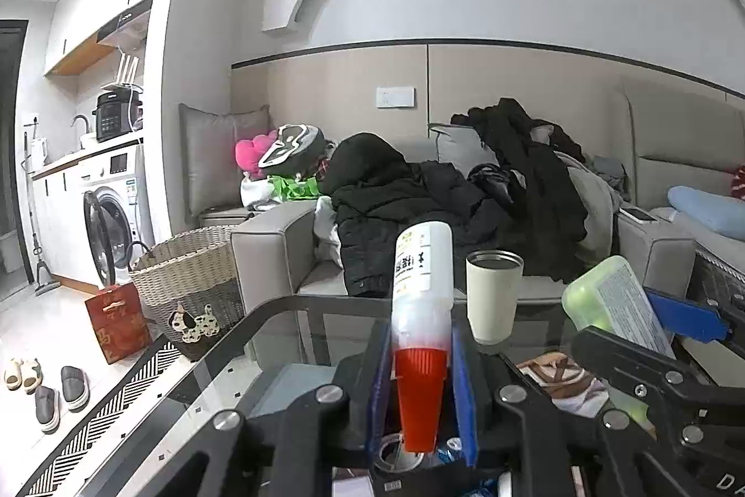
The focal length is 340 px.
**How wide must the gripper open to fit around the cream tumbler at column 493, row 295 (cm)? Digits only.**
7.5

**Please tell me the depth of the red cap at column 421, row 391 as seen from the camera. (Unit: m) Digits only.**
0.108

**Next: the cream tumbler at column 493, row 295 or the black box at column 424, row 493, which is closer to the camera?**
black box

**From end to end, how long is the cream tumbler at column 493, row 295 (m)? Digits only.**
0.147

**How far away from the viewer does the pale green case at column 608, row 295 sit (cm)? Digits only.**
13.1

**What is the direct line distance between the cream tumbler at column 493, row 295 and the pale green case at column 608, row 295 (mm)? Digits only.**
344

